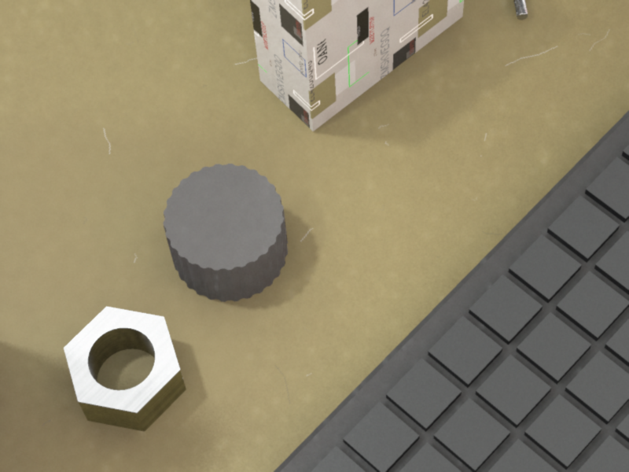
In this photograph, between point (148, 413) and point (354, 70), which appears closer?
point (148, 413)

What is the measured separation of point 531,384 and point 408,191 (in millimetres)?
85

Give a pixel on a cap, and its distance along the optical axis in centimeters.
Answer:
[226,232], 46.7 centimeters

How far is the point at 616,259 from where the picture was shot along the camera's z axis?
1.525 ft

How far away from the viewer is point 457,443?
440mm

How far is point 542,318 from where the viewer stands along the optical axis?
0.460 metres

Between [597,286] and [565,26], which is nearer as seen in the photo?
[597,286]

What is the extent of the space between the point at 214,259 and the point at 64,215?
0.065 m

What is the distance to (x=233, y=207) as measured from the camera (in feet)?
1.547

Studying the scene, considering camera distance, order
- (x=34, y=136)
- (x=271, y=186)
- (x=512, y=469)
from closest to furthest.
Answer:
1. (x=512, y=469)
2. (x=271, y=186)
3. (x=34, y=136)

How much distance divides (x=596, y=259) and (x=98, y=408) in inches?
6.35

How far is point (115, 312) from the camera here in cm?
46.3

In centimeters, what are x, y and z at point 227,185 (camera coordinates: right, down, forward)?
(-2.8, -1.6, 47.5)

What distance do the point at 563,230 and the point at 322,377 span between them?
0.291 feet

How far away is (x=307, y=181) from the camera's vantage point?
50.2 centimetres

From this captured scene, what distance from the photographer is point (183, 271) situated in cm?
47.5

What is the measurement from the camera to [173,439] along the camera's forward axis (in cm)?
46.2

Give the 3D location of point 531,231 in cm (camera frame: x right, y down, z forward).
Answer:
(6.9, -0.1, 47.4)
